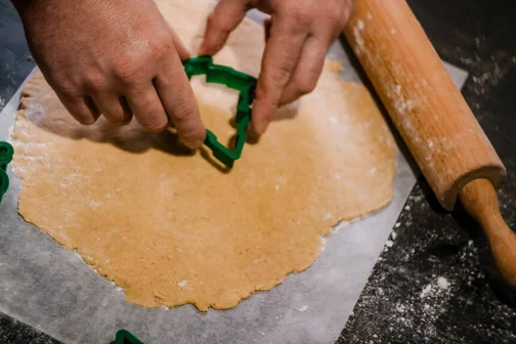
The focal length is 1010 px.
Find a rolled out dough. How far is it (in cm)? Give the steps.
Position in the image: (197, 199)
Endpoints: (22, 199), (393, 165)
Size in pixels = sqrt((393 - 22)**2 + (199 - 165)**2) = 373 px
Real size ~ 27.5 cm
Depth = focal length * real size / size in pixels = 1010 * 27.5 / 373 = 74.5 cm
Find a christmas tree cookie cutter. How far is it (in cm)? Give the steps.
Position in the image: (243, 103)
Endpoints: (210, 56), (238, 159)
Size in pixels = sqrt((238 - 210)**2 + (159 - 56)**2) = 107 px
Real size ~ 8.0 cm
Depth = focal length * real size / size in pixels = 1010 * 8.0 / 107 = 75.5 cm
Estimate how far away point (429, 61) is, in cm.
76.8
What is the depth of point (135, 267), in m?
0.71
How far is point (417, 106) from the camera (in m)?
0.76
